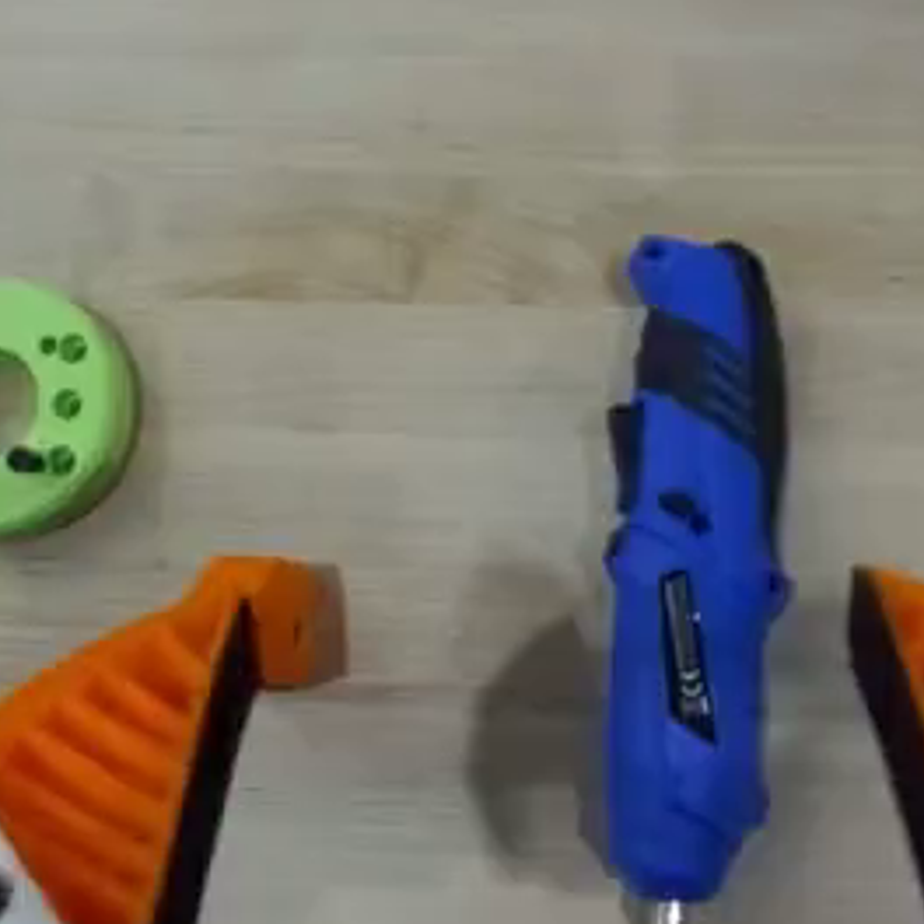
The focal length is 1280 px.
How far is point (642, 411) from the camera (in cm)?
39.5
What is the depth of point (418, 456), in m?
0.430
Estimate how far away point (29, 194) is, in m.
0.454
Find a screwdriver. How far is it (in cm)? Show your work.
Position in the image: (701, 425)
Opposite edges: (698, 243), (698, 901)
Span in the image = 901 - 243 = 658 px
Real span ~ 19.8 cm
Distance = focal length * real span / span in the image = 1280 * 19.8 / 658 = 38.5 cm
